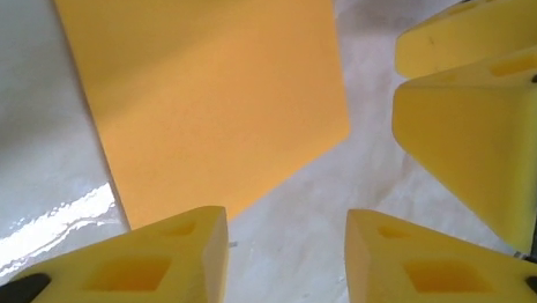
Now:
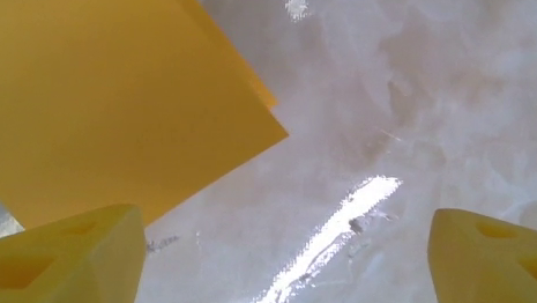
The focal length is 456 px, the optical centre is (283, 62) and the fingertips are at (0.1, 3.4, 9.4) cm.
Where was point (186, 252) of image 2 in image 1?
[239, 259]
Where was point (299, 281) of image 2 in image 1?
[301, 299]
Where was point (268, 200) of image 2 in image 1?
[309, 223]
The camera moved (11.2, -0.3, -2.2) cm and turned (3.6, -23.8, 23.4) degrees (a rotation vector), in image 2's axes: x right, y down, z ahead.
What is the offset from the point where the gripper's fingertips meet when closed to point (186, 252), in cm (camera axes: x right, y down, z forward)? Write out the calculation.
Same point in image 1: (239, 259)
Lens distortion: small
With the camera's turn undone = (239, 259) rotated by (-3.6, 23.8, -23.4) degrees = (532, 273)
Shift in x = 532 - 186 = 346 px
Pixels from centre = 532 - 283 = 249 px
Depth = (focal length * move right - pixels from centre * move ahead) / shift = (456 * 11.2 - 249 * (-2.2)) / 346 = (5107.2 - (-547.8)) / 346 = 5655 / 346 = 16.3 cm
Right of the camera = (x - centre x) * depth / focal length = (186 - 283) * 16.3 / 456 = -3.5 cm
Down from the camera = (y - centre y) * depth / focal length = (252 - 62) * 16.3 / 456 = 6.8 cm
From the fingertips = (right, down, depth) - fingertips = (-3.5, 6.8, 16.3) - (0.1, 3.4, 9.4) = (-3.6, 3.4, 6.9) cm
Between the fingers? no
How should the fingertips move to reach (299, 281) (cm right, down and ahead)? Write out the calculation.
Same point in image 1: (301, 299)
Lens distortion: small
With the camera's turn undone = (301, 299) rotated by (-3.6, 23.8, -23.4) degrees = (632, 304)
Shift in x = 632 - 299 = 333 px
Pixels from centre = 632 - 283 = 349 px
Depth = (focal length * move right - pixels from centre * move ahead) / shift = (456 * 11.2 - 349 * (-2.2)) / 333 = (5107.2 - (-767.8)) / 333 = 5875 / 333 = 17.6 cm
Right of the camera = (x - centre x) * depth / focal length = (299 - 283) * 17.6 / 456 = 0.6 cm
Down from the camera = (y - centre y) * depth / focal length = (281 - 62) * 17.6 / 456 = 8.5 cm
From the fingertips = (right, down, depth) - fingertips = (0.6, 8.5, 17.6) - (0.1, 3.4, 9.4) = (0.5, 5.1, 8.2) cm
Between the fingers? no
